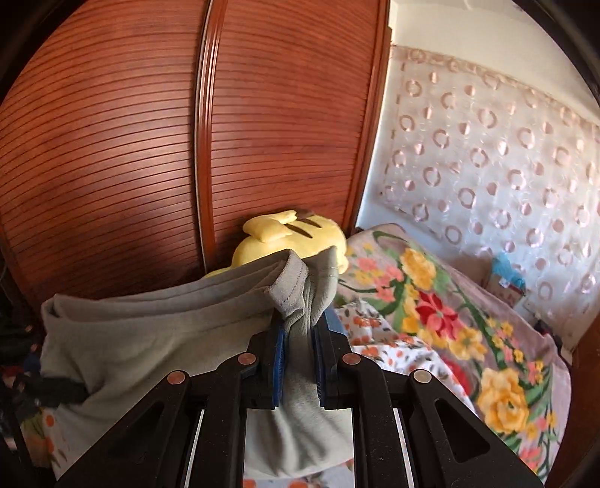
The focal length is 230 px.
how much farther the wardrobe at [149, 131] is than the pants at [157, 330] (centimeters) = 30.8
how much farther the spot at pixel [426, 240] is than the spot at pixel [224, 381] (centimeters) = 160.2
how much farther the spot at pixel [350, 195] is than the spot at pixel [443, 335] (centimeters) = 43.1
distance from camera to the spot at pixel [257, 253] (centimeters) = 56.6
